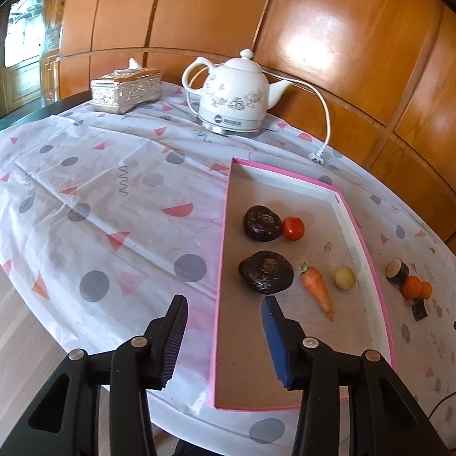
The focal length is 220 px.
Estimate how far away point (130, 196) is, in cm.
24.8
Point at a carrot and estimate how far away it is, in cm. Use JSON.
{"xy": [312, 278], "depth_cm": 20.4}
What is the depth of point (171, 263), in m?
0.202
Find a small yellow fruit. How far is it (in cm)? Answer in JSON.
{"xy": [345, 278], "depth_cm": 21.3}
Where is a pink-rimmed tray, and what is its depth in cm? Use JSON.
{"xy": [243, 382], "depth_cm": 14.7}
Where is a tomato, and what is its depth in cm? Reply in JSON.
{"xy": [294, 229], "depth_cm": 23.9}
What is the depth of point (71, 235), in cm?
19.3
